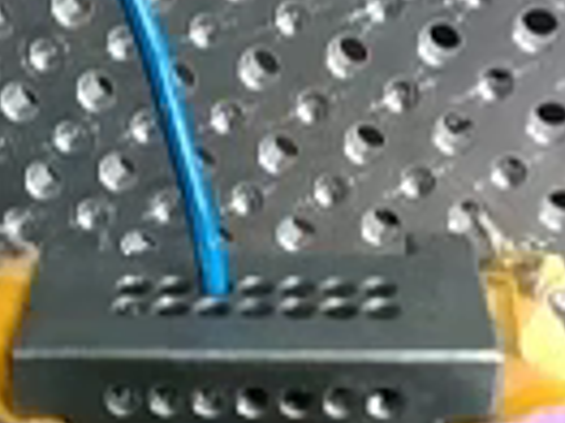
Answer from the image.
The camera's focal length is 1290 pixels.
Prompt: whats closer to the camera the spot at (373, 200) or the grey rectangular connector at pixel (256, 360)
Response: the grey rectangular connector at pixel (256, 360)

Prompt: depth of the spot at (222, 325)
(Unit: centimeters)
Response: 11.1 centimeters

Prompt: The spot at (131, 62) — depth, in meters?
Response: 0.303 meters

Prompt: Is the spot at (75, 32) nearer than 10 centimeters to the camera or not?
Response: no

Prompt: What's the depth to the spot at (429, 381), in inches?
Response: 4.3 inches

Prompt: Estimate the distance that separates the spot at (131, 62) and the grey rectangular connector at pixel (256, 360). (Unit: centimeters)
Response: 20.4 centimeters

